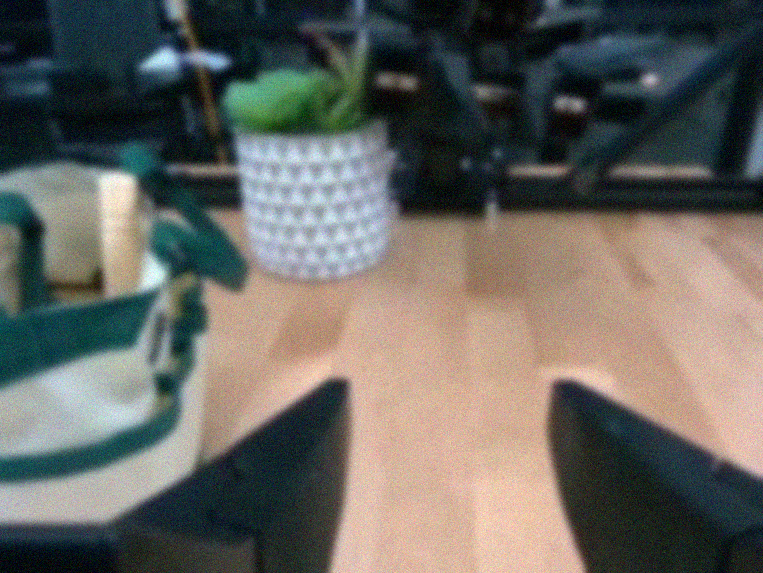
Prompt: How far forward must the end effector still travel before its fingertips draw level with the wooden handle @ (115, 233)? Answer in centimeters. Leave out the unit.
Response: 16.1

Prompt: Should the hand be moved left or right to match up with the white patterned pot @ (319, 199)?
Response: left

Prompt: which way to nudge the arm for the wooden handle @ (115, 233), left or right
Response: left

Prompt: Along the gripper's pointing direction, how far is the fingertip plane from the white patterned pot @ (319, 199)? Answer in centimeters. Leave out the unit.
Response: 41.3

